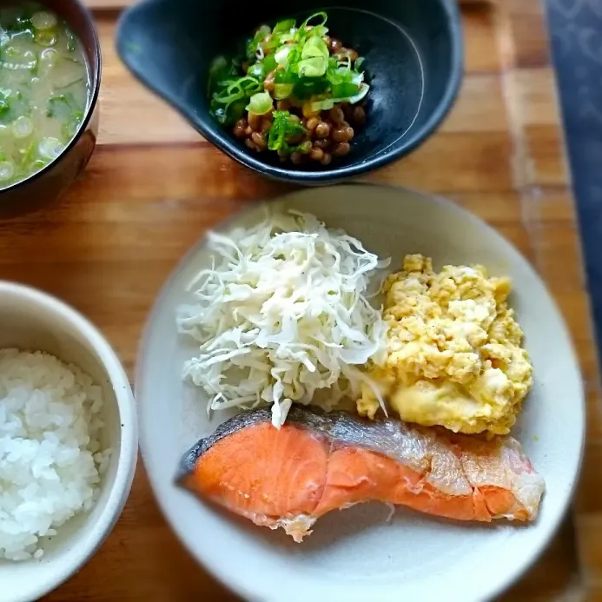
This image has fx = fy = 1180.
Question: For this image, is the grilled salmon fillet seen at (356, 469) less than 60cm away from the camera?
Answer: Yes.

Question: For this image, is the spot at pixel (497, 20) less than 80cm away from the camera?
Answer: Yes.

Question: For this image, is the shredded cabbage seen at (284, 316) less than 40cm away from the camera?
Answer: No.

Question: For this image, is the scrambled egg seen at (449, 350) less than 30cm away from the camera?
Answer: No.

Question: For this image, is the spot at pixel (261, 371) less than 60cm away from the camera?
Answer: Yes.

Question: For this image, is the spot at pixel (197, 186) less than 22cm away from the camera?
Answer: No.

